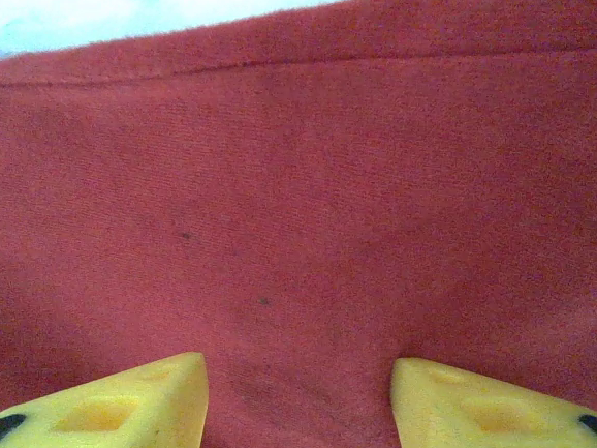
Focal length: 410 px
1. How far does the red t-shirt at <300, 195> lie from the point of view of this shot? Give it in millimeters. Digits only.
82
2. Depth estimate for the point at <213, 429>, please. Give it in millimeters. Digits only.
116
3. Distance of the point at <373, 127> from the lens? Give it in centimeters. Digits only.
7.3
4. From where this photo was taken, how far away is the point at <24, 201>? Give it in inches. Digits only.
4.2
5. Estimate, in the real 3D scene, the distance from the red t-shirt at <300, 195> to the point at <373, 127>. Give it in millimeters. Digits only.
20
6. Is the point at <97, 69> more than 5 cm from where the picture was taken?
yes
